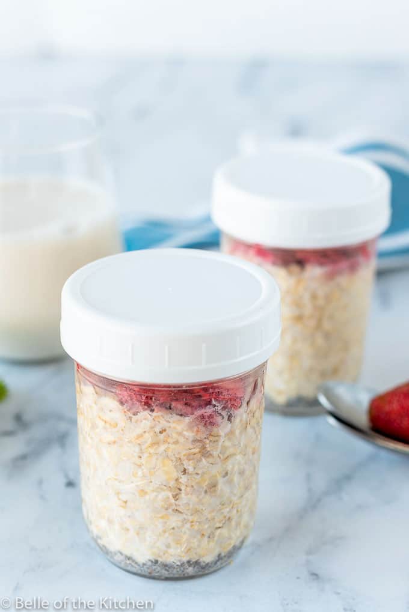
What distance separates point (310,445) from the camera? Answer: 0.595 metres
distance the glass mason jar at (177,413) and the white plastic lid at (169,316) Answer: 0.033 metres
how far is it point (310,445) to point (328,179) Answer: 0.118 metres
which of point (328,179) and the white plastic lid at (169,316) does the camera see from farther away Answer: point (328,179)
